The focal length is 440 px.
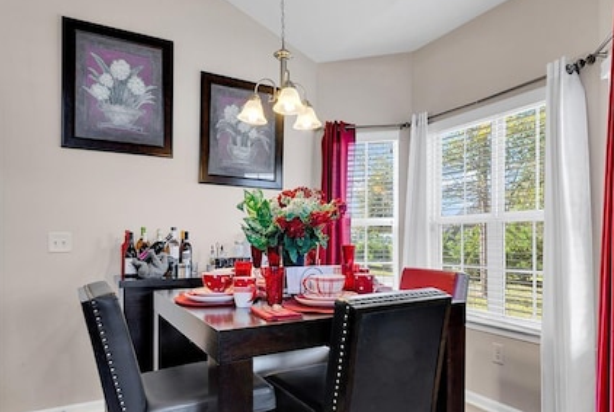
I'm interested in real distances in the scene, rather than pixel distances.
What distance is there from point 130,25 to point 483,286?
10.3 ft

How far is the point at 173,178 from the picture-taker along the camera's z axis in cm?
330

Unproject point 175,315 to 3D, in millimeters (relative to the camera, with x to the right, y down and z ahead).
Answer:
(-528, 441, 1784)

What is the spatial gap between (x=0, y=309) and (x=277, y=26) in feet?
9.31

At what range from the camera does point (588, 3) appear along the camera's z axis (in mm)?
2415

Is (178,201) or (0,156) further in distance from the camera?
(178,201)

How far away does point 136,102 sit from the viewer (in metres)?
3.16

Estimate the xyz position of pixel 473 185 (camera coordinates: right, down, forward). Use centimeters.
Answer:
(124, -15, 321)

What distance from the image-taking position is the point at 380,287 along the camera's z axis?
7.45 feet

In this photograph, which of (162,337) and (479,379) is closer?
(162,337)

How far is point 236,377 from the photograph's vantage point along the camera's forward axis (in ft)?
4.65

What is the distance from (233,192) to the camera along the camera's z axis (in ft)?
11.6

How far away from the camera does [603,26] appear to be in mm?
2301

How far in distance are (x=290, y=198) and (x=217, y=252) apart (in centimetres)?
166

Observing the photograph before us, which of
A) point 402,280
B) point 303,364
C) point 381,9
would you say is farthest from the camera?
point 381,9

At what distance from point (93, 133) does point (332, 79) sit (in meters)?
2.01

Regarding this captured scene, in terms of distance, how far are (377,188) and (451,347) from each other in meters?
2.16

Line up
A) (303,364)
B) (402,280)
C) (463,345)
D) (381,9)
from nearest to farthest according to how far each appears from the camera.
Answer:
(463,345)
(303,364)
(402,280)
(381,9)

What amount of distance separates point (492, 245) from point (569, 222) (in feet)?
2.43

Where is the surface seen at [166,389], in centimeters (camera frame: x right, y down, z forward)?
(-53, 70, 169)

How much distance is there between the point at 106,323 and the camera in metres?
1.46

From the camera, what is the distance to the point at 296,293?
6.41 feet

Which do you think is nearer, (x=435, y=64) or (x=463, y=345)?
(x=463, y=345)
